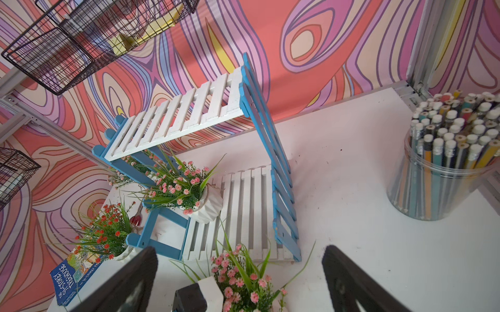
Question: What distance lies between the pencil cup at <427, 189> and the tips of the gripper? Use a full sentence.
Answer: Measured from the fingertips, the pencil cup at <427, 189> is 11.7 inches away.

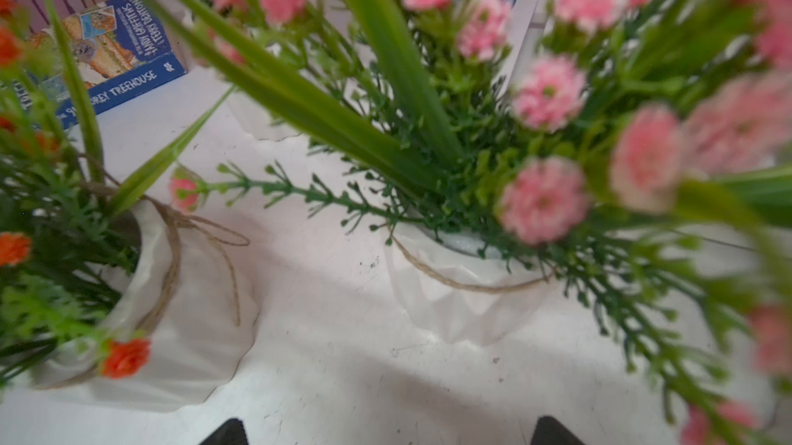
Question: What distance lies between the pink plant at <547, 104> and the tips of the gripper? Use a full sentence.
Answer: Measured from the fingertips, the pink plant at <547, 104> is 3.6 inches away.

